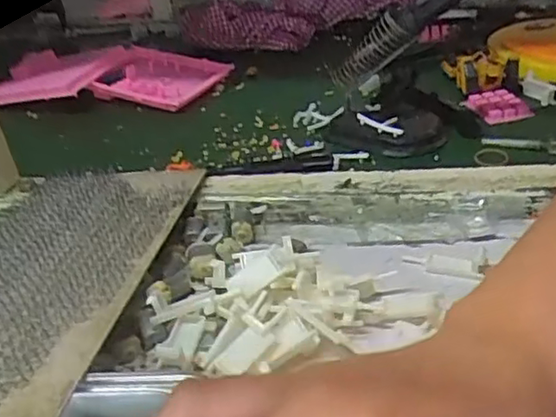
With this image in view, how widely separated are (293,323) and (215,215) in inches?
6.14

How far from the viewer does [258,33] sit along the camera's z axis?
0.883 m

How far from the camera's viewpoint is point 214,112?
0.720 meters

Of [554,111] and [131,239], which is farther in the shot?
[554,111]

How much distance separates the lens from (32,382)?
13.25 inches

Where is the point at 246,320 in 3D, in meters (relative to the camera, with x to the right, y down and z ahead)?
(-0.019, 0.067, 0.379)

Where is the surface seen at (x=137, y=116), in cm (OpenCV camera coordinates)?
(-16.1, -10.6, 73.2)

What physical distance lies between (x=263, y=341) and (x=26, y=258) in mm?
190

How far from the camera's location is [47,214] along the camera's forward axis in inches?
19.90

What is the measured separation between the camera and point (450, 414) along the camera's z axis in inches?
7.14

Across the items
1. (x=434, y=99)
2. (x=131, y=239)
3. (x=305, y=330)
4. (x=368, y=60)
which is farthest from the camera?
(x=434, y=99)

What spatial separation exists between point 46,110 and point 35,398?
499 mm

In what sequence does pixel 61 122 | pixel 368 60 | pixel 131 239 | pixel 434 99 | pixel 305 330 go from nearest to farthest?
1. pixel 305 330
2. pixel 131 239
3. pixel 368 60
4. pixel 434 99
5. pixel 61 122

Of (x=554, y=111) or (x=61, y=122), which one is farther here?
(x=61, y=122)

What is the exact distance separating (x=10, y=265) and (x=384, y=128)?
34.5cm

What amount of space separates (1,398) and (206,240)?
0.191 metres

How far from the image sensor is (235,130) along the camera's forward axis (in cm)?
67.0

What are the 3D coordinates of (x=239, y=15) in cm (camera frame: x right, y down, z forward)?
(-5.6, -27.8, 90.8)

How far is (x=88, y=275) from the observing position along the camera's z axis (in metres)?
0.419

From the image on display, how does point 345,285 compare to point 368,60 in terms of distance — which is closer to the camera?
point 345,285

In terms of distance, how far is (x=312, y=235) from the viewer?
497 millimetres

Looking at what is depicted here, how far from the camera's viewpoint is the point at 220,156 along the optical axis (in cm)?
62.0

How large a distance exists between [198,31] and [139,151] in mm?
304
